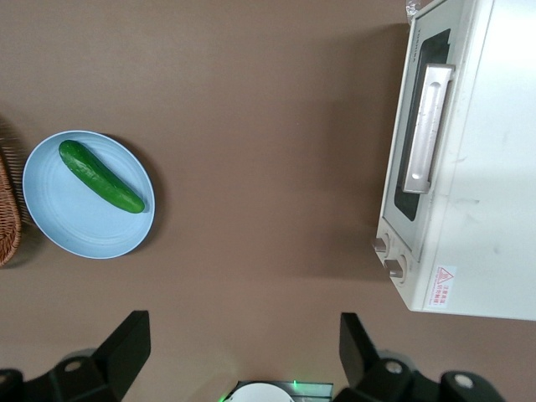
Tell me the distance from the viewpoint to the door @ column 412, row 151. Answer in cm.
It's about 34.3 cm away.

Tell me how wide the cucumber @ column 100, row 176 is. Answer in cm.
roughly 4.4 cm

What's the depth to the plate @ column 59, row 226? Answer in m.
0.568 m, roughly.

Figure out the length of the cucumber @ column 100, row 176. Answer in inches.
About 6.2 in, I think.

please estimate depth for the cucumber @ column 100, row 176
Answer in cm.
It's 51.4 cm away.

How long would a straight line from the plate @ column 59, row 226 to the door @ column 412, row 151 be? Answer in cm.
Roughly 58.2 cm.

